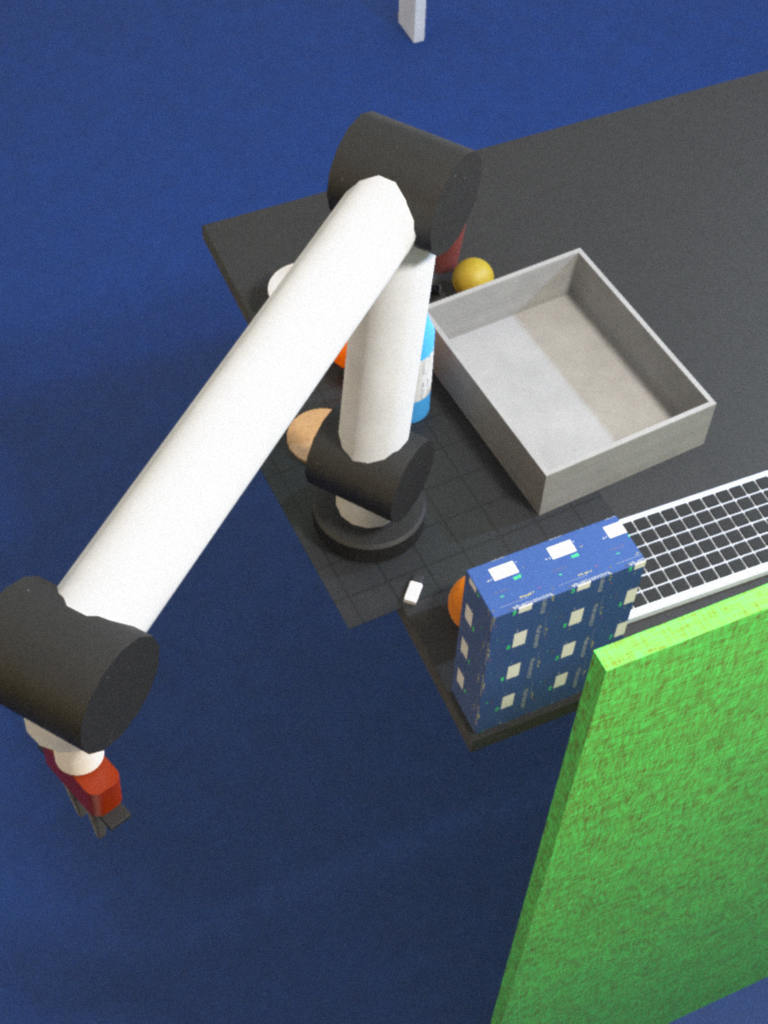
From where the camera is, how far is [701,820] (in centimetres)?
147.8

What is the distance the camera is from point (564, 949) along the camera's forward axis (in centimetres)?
164.9

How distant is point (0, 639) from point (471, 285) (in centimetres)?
99.2

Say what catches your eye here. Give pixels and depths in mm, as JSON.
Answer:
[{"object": "plug", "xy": [414, 589], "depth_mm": 1641}, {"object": "ball", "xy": [471, 274], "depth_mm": 1890}]

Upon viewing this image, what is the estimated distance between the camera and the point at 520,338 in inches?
74.33

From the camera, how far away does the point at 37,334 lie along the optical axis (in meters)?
3.131

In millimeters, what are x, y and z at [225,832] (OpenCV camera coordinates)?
(-276, 558, 2445)

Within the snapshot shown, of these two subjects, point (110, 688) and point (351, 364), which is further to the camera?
point (351, 364)

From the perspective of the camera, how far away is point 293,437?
1.777m

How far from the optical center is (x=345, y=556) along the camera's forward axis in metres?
1.667

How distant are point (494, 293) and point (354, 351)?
17.30 inches

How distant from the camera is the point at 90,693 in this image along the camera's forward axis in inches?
41.85

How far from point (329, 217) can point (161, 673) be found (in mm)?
1488

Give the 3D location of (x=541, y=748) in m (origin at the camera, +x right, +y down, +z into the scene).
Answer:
(0.286, 0.430, 2.554)

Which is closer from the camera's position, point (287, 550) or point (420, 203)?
point (420, 203)

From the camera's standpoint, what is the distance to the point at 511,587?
53.85 inches

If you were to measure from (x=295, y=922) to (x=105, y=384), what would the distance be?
1273 mm

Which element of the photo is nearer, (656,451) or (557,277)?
(656,451)
